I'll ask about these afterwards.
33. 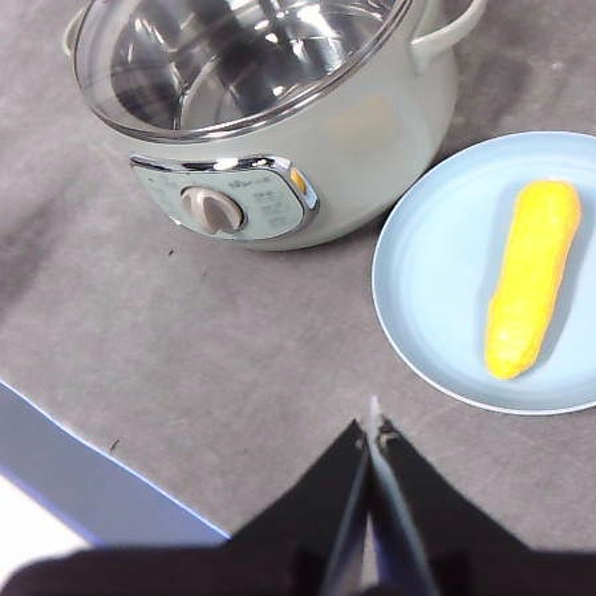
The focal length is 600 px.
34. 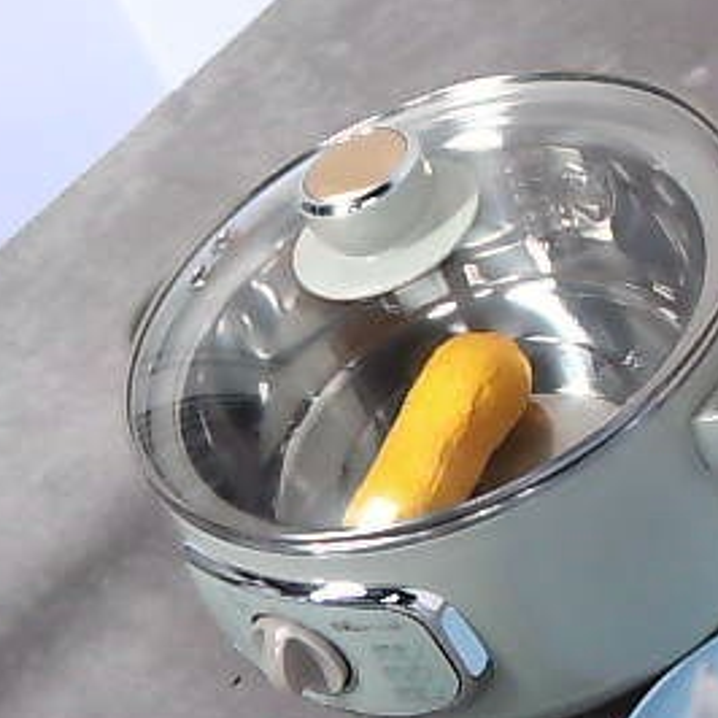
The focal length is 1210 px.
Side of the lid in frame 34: right.
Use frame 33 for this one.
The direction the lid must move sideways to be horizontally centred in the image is right.
